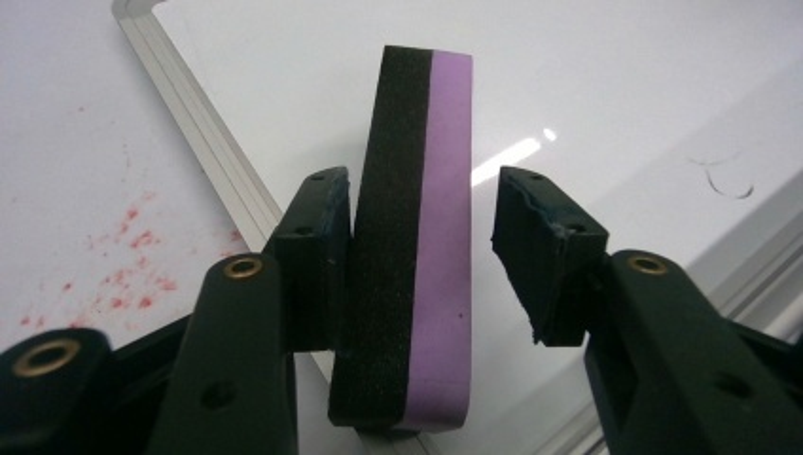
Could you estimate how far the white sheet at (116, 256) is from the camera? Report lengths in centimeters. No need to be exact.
Its depth is about 16 centimeters.
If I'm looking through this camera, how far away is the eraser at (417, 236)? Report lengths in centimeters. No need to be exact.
About 11 centimeters.
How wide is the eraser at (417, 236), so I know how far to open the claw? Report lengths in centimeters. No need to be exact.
Around 3 centimeters across.
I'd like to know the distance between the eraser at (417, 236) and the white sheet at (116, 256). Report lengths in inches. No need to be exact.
I get 5 inches.
